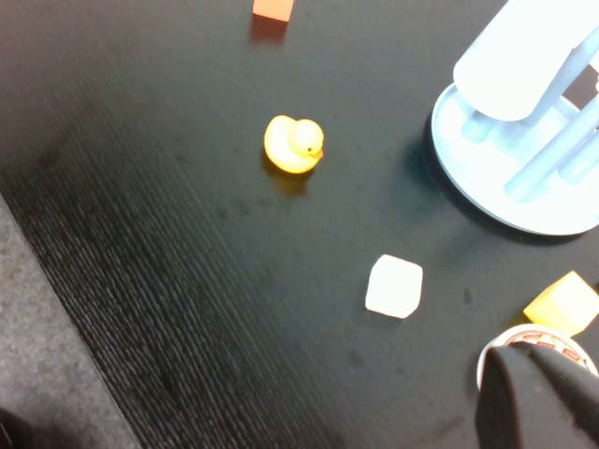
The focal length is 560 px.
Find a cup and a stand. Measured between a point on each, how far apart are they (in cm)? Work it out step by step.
Cup: pixel (519, 65), depth ≈ 42.8 cm
Stand: pixel (487, 187), depth ≈ 50.9 cm
Difference in the image plane ≈ 8.5 cm
Depth difference = 50.9 - 42.8 = 8.1 cm
Total distance = √(difference in the image plane² + depth difference²) = √(8.5² + 8.1²) = 11.7 cm
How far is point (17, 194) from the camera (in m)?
0.41
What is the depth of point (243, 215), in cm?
44.1
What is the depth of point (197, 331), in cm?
38.9
